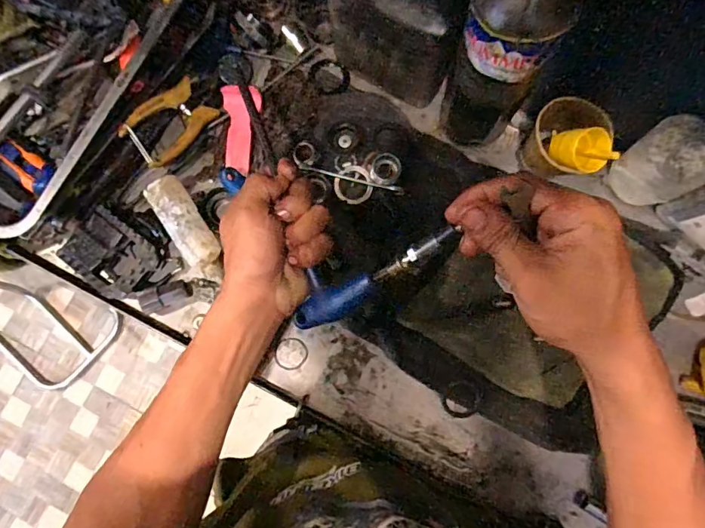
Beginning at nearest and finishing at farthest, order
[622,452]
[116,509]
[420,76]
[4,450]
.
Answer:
[622,452], [116,509], [420,76], [4,450]

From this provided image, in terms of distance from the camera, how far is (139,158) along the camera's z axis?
527 millimetres

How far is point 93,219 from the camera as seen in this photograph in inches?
19.84

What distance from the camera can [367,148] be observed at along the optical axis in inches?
21.54

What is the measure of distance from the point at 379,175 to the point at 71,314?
1.28 m

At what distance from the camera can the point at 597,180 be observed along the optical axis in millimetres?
527

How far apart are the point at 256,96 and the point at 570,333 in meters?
0.43

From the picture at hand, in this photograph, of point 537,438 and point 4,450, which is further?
point 4,450

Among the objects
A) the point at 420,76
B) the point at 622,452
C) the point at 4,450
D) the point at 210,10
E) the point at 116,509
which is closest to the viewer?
the point at 622,452

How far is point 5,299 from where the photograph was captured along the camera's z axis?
1.41m

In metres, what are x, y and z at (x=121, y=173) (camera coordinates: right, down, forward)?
(-0.260, -0.102, 0.522)

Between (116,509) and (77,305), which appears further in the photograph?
(77,305)

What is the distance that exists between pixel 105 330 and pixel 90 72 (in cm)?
108.2

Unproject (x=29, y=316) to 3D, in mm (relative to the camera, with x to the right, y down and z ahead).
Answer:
(-988, 161, 1421)

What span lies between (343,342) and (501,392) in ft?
0.58

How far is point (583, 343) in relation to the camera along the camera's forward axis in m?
0.26

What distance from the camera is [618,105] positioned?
0.45 m

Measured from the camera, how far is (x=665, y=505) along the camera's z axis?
0.27 meters

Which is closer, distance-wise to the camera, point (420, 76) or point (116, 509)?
point (116, 509)

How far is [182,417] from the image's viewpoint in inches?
13.57

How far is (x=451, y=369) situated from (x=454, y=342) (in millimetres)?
28

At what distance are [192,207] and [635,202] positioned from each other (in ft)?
1.61

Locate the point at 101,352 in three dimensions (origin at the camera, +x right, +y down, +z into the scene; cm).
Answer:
(-74.5, 26.3, 137.9)
